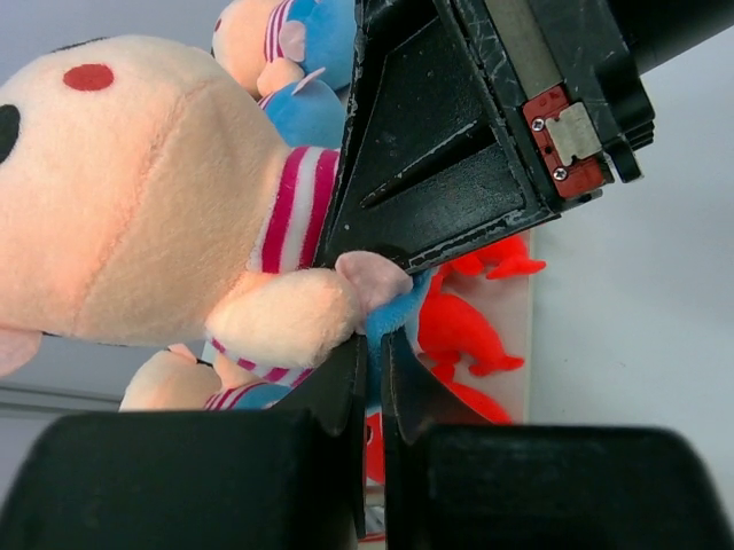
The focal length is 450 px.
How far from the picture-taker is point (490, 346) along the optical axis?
1.692 ft

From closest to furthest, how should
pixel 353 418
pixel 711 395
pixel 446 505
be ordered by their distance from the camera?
pixel 446 505
pixel 353 418
pixel 711 395

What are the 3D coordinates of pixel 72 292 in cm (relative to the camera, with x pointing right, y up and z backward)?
(-7.5, -0.4, -11.1)

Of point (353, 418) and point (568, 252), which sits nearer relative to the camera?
point (353, 418)

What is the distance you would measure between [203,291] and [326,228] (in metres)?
0.041

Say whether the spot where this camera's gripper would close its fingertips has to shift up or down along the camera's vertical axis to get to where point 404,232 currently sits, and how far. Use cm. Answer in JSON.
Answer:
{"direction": "up", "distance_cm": 3.1}

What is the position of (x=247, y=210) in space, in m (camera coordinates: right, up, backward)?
(-0.037, 0.019, -0.130)

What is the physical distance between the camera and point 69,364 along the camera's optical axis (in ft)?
1.951

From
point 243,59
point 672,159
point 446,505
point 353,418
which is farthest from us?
point 672,159

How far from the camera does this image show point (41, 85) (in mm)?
113

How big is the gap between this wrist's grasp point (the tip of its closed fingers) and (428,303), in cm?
39.4

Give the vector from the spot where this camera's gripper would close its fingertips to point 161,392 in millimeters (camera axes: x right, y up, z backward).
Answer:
(-133, -54, -129)

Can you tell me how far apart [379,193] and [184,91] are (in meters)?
0.057

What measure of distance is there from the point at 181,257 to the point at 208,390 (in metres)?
0.187

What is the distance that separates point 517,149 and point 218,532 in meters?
0.084

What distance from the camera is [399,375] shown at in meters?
0.096

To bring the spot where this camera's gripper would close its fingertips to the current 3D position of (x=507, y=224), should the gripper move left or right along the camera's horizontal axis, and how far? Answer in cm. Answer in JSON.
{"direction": "right", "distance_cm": 3.0}

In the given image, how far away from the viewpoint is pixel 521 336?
1.734 feet

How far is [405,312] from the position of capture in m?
0.128

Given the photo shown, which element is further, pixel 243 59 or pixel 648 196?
pixel 648 196

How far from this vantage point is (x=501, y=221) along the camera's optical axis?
0.103m

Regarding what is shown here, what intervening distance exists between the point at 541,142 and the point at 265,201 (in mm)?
80

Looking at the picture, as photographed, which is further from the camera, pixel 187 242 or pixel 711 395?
pixel 711 395

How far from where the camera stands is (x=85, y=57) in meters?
0.117

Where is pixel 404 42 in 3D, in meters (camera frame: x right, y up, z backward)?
(0.008, 0.060, -0.114)

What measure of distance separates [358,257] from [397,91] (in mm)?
46

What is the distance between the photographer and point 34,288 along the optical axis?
110 millimetres
